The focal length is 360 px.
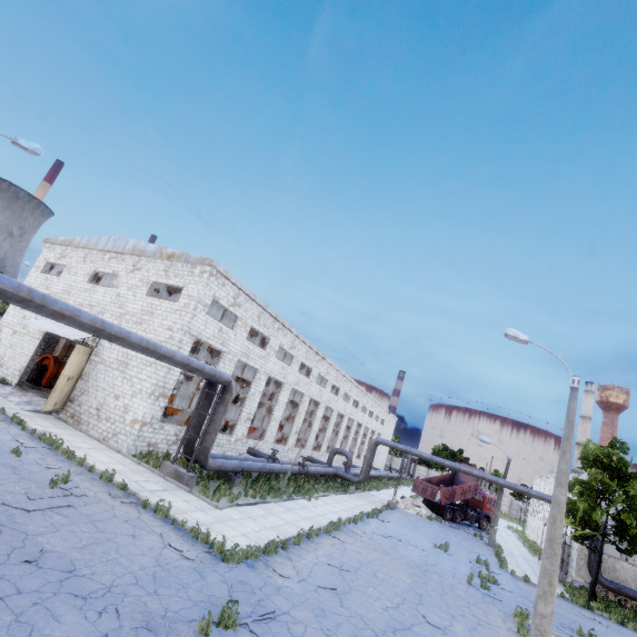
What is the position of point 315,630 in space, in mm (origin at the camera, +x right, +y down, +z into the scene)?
(-99, 7490, 8410)

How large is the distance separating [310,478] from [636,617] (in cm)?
2147

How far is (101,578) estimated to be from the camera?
24.4 feet

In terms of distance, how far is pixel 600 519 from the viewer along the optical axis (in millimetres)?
24001

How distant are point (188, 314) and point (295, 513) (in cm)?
1219

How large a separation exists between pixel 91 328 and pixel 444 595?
1635 centimetres

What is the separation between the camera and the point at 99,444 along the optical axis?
17847 millimetres

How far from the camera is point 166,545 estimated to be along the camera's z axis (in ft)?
32.5

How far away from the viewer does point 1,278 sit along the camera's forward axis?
864cm

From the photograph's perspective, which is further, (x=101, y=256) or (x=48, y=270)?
(x=48, y=270)

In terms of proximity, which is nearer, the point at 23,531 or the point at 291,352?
the point at 23,531

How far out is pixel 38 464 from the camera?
1237cm

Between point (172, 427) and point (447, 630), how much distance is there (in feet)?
52.1

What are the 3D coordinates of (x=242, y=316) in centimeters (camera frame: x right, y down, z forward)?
(-523, -10, 2422)

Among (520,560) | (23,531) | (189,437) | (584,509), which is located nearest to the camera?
(23,531)

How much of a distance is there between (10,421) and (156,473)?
23.1 feet

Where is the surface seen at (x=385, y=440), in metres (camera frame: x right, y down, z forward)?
(6.08, 11.37, 32.89)

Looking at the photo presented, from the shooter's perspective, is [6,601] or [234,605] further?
[234,605]

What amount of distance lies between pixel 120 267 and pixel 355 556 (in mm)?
22331

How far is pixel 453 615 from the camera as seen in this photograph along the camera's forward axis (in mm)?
12403

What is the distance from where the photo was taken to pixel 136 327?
21260 mm

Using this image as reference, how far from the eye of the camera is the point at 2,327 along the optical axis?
26.7 m

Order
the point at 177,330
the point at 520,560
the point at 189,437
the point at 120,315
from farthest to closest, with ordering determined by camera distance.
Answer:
1. the point at 520,560
2. the point at 120,315
3. the point at 177,330
4. the point at 189,437
